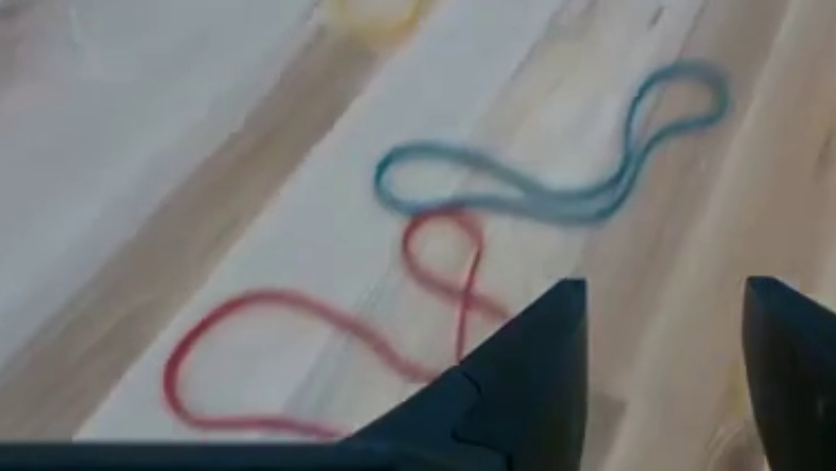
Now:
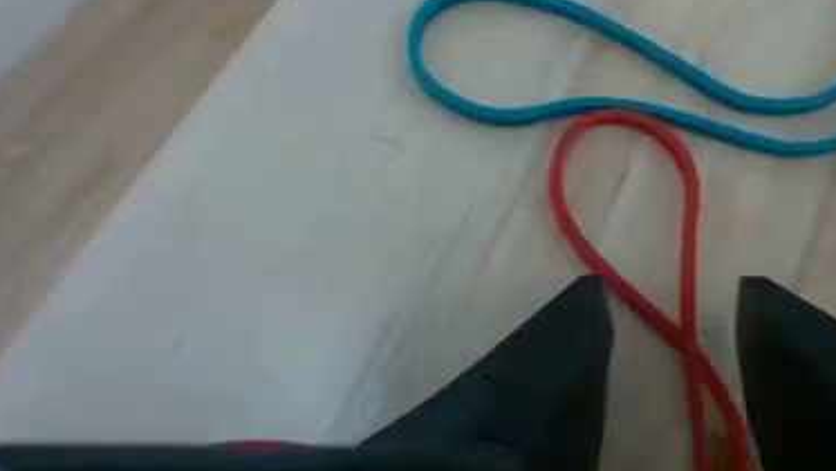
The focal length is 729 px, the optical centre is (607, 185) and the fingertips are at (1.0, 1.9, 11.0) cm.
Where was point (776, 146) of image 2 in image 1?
[563, 218]
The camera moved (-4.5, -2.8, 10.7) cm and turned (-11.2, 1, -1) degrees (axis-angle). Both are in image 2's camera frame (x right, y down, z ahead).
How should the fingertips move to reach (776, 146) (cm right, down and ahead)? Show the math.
Match in image 1: (563, 218)
Lens distortion: small
Without the rotation = (563, 218) rotated by (11.2, -1, 1) degrees = (550, 74)
Parallax in x = 550 - 776 = -226 px
Pixels from centre = 550 - 607 = -57 px
Depth = (focal length × move right - pixels from centre × move ahead) / parallax = (729 × (-4.5) - (-57) × 10.7) / (-226) = (-3280.5 - (-609.9)) / (-226) = -2670.6 / (-226) = 11.8 cm
Right of the camera = (x - centre x) × depth / focal length = (776 - 607) × 11.8 / 729 = 2.7 cm
Down from the camera = (y - centre y) × depth / focal length = (146 - 185) × 11.8 / 729 = -0.6 cm
From the fingertips = (right, down, depth) - fingertips = (2.7, -0.6, 11.8) - (1.0, 1.9, 11.0) = (1.7, -2.5, 0.8) cm
Would the fingertips close on that exact spot? no
